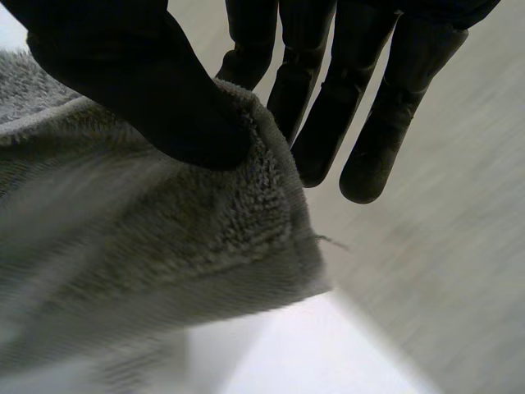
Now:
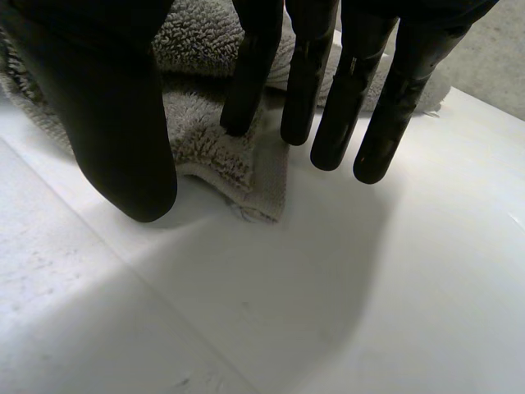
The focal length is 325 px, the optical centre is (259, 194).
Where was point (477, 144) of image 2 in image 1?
[263, 339]
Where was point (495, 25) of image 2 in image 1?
[320, 218]
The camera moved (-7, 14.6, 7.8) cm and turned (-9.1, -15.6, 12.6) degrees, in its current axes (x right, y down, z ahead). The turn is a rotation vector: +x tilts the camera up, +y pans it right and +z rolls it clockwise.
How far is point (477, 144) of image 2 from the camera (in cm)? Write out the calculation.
Match in image 1: (263, 339)
Lens distortion: small
Without the rotation = (263, 339) rotated by (9.1, 15.6, -12.6) degrees = (377, 273)
Shift in y = 273 - 144 = 129 px
Pixels from centre = 273 - 194 = 79 px
Depth = (focal length * move down - pixels from centre * move ahead) / shift = (325 * 14.6 - 79 * 7.8) / 129 = (4745 - 616.2) / 129 = 4128.8 / 129 = 32.0 cm
